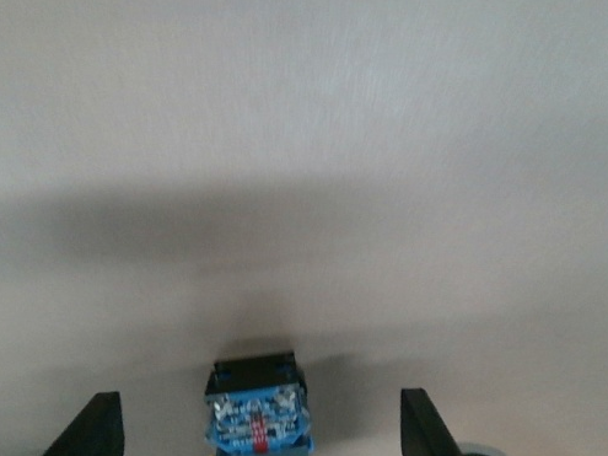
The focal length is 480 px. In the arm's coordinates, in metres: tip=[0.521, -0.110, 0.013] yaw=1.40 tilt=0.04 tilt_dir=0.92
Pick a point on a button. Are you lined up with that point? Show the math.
Button: pixel (258, 440)
Going straight down, the gripper lands at: (261, 398)
Error right in the picture: about 0.000 m
Error up in the picture: about -0.009 m
Picture right, in the arm's axes = (cos(yaw), sin(yaw)) = (cos(1.40), sin(1.40)) = (0.170, 0.985)
Picture up, in the arm's axes = (-sin(yaw), cos(yaw)) = (-0.985, 0.170)
Move = error right * picture right + error up * picture up = 0.000 * (0.170, 0.985) + (-0.009) * (-0.985, 0.170) = (0.009, -0.002) m
Target = tip + move = (0.521, -0.110) + (0.009, -0.002) = (0.530, -0.112) m
Length of the move = sqrt(0.009^2 + (-0.002)^2) = 0.009 m
Lined up (within 0.02 m)? 0.009 < 0.02, so yes
